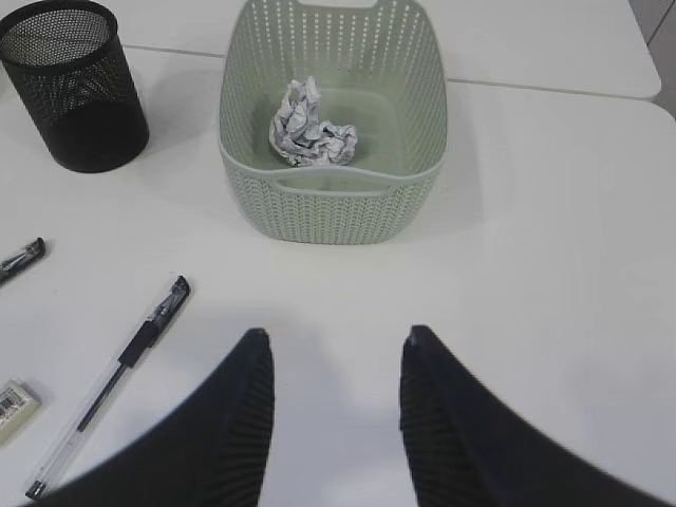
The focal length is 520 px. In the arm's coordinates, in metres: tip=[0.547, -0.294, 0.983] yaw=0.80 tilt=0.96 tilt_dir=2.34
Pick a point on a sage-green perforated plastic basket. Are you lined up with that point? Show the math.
Sage-green perforated plastic basket: pixel (329, 206)
Spot straight below the gripper: (314, 461)
Offset right in the image: about 0.006 m
Offset up in the image: about 0.143 m
Image right, in the arm's axes = (cos(yaw), sin(yaw)) = (cos(0.80), sin(0.80)) = (0.697, 0.717)
Image up, in the arm's axes = (-sin(yaw), cos(yaw)) = (-0.717, 0.697)
Move = offset right * image right + offset up * image up = 0.006 * (0.697, 0.717) + 0.143 * (-0.717, 0.697) = (-0.098, 0.104) m
Target = tip + move = (0.547, -0.294) + (-0.098, 0.104) = (0.449, -0.190) m
Distance to move = sqrt((-0.098)^2 + 0.104^2) = 0.143 m
Lined up (within 0.02 m)? 0.143 >= 0.02, so no
